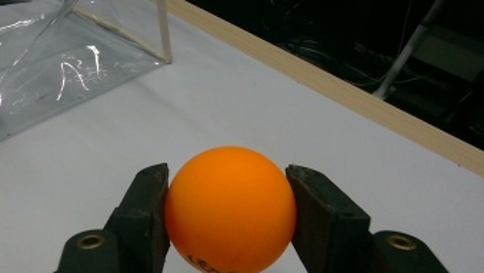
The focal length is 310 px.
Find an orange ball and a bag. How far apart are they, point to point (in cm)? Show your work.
Orange ball: pixel (230, 212), depth ≈ 7.6 cm
Bag: pixel (6, 60), depth ≈ 37.3 cm
Difference across the image ≈ 28.3 cm
Depth difference = 37.3 - 7.6 = 29.7 cm
Distance = sqrt(difference across the image^2 + depth difference^2) = sqrt(28.3^2 + 29.7^2) = 41.0 cm
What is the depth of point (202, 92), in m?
0.37
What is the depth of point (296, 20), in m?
1.86
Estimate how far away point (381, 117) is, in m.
0.41
